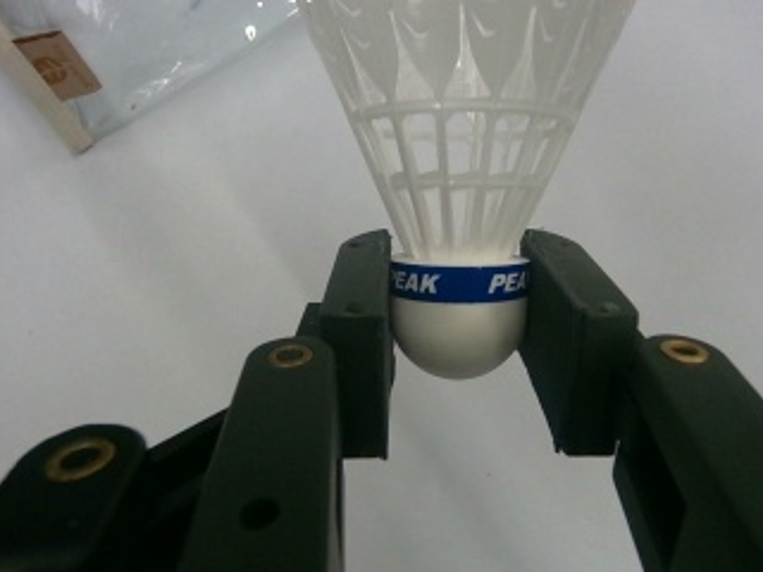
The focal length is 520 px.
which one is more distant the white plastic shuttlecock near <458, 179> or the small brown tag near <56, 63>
The small brown tag
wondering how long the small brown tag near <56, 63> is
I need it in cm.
About 2.8 centimetres
